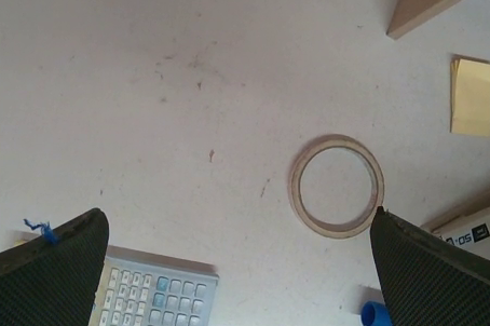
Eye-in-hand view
> What depth does the camera see the yellow sticky note at (474, 79) at, in inches? Just the number.
17.2
> How far is the calculator at (152, 308) from where the fingertips are, in inches? Just the number.
8.9
> Please report the left/right offset of the yellow sticky note at (474, 79) from the gripper. (Unit: inches) Just the number. Positive means right.
9.5
